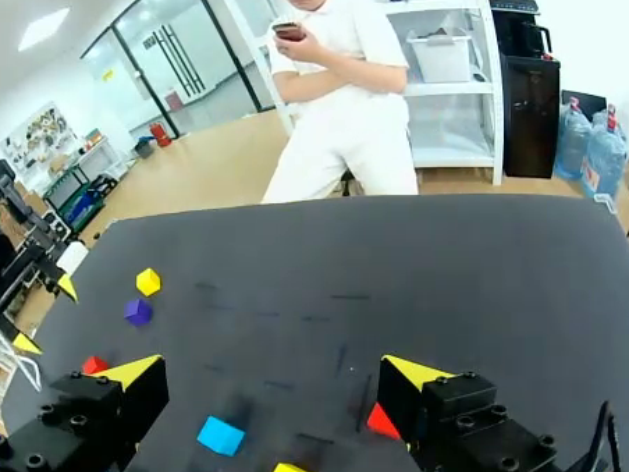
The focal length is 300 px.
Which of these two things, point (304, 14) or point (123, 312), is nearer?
point (123, 312)

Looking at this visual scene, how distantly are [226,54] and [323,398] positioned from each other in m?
3.952

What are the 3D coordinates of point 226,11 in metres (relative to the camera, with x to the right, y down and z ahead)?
(-0.949, -2.724, 2.651)

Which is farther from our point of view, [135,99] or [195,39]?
[135,99]

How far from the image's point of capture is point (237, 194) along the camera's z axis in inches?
87.40

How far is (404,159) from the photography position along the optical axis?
84.9cm

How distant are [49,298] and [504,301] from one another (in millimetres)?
3660

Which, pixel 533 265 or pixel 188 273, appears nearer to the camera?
pixel 533 265

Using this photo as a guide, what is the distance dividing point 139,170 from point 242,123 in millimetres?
1787

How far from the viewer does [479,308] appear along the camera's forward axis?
26.6 cm

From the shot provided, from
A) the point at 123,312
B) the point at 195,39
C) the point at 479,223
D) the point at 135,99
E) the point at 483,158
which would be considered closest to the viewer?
the point at 479,223

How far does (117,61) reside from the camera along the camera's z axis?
329.6 centimetres

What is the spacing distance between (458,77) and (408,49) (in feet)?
1.084

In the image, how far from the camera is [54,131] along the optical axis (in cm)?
305.9

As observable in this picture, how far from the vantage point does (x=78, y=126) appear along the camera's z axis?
344.2cm

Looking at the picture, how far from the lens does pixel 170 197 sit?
2.646 metres

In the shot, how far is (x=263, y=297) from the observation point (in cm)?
36.7

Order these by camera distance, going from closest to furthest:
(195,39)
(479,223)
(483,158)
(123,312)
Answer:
(479,223), (123,312), (483,158), (195,39)

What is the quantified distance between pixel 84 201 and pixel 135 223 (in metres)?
3.860

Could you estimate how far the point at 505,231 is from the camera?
32.0cm

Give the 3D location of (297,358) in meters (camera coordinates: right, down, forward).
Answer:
(-0.017, 0.129, 0.291)

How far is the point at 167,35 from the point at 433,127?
11.899 feet

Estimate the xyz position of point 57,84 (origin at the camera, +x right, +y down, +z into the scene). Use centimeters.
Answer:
(-402.6, -263.1, 290.5)
